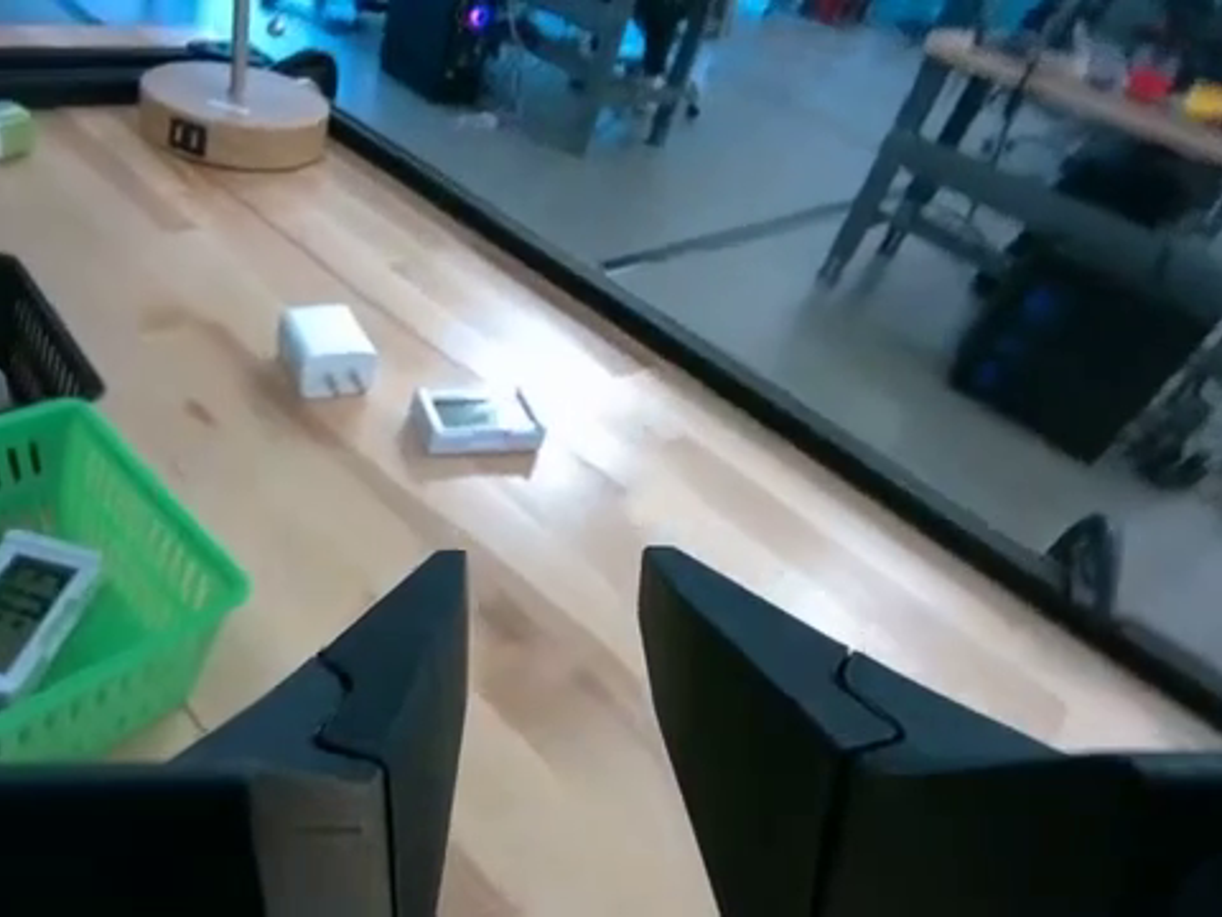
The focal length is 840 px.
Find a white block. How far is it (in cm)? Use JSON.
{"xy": [327, 352], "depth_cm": 40.6}
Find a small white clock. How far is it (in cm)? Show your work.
Location: (467, 419)
Edges: (413, 421), (538, 421)
Size in pixels = 538 - 413 = 125 px
True size ≈ 6.3 cm
Depth = focal length * true size / size in pixels = 840 * 6.3 / 125 = 42.3 cm
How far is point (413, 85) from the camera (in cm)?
357.9
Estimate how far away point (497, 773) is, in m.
0.28
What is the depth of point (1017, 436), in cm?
238.1
